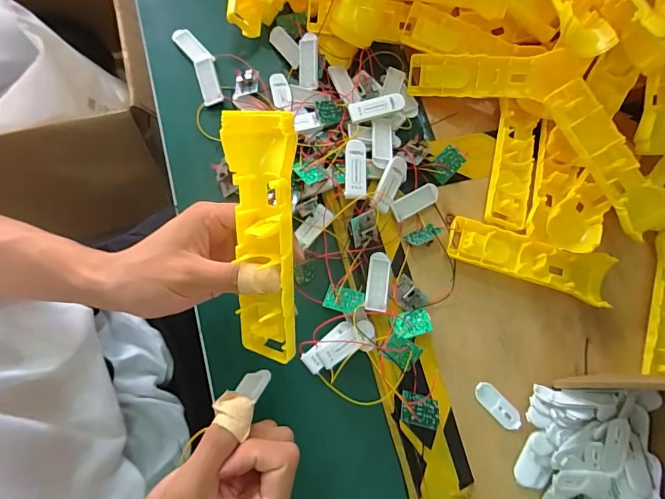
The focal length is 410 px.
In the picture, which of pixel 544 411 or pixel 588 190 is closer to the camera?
pixel 544 411

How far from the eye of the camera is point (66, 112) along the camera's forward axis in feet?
2.218

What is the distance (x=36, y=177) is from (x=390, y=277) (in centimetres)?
67.2

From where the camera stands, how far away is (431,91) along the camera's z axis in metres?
0.457

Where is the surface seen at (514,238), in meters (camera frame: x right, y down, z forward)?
(0.182, -0.011, 0.410)

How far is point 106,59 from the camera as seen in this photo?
3.895 ft

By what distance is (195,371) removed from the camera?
537 mm

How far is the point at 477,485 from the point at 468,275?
18.7 cm

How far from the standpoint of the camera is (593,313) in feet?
1.369

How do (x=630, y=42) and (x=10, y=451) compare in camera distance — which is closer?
(x=10, y=451)

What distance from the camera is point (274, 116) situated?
25.7 cm

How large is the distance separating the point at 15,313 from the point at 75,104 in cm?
47.6

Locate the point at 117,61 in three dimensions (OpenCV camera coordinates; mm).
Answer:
(-655, -573, 1254)

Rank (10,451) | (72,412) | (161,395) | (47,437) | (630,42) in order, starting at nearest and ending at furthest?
(10,451), (47,437), (72,412), (630,42), (161,395)

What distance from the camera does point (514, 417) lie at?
37.8 cm

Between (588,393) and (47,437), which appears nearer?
(47,437)

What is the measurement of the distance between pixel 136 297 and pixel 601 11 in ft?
1.577

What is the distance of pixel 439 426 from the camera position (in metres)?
0.369

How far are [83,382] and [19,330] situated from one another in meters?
0.071

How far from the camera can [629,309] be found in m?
0.423

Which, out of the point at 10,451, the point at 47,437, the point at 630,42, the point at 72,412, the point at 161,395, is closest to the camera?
the point at 10,451

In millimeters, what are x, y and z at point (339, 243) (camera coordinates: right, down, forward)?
(8, -6, 416)

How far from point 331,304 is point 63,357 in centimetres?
22.7
